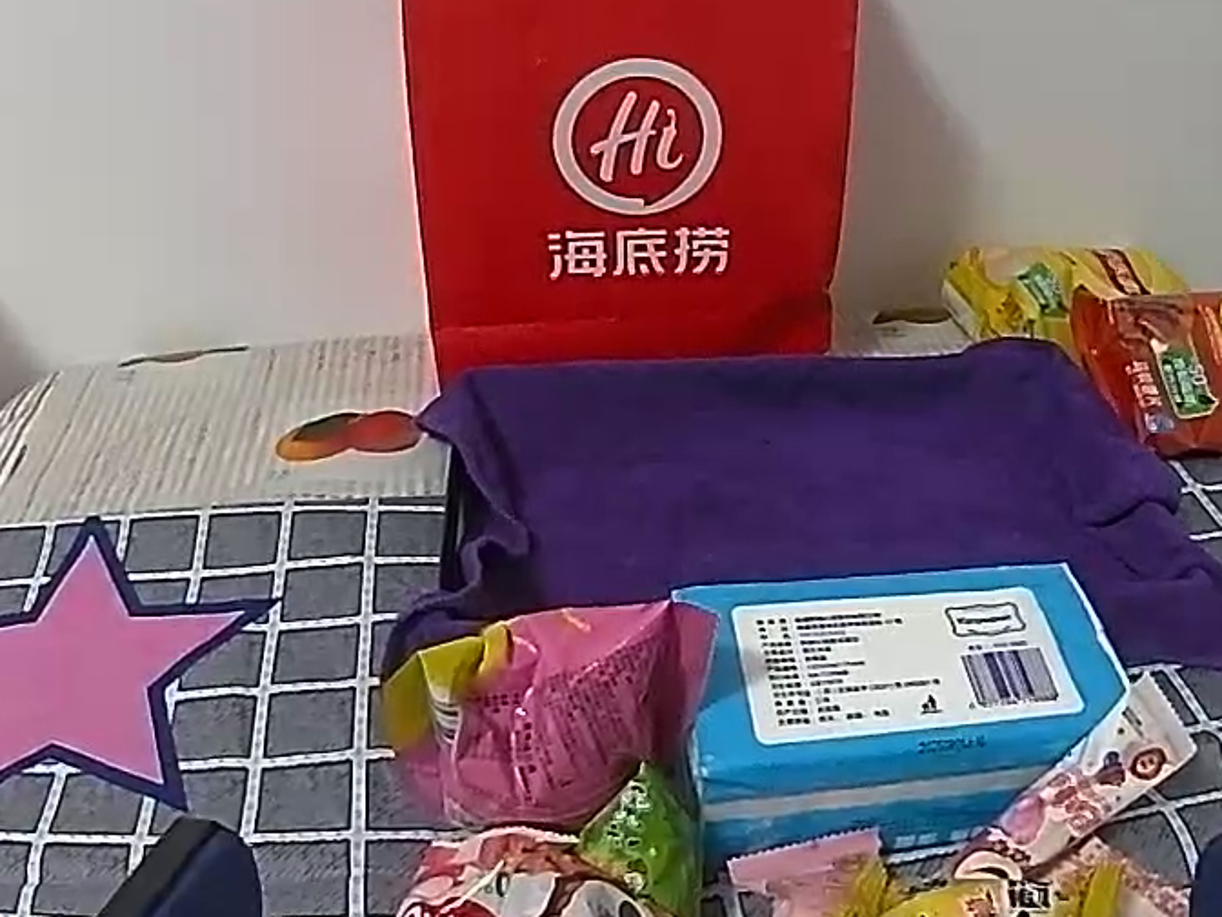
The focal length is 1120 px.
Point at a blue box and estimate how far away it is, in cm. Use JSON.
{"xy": [904, 705], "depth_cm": 36.3}
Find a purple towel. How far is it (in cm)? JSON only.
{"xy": [600, 483], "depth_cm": 55.1}
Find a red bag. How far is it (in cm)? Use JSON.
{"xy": [631, 71], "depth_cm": 51.5}
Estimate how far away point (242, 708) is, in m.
0.419
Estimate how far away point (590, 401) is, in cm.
57.8
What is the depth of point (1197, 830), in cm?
38.5
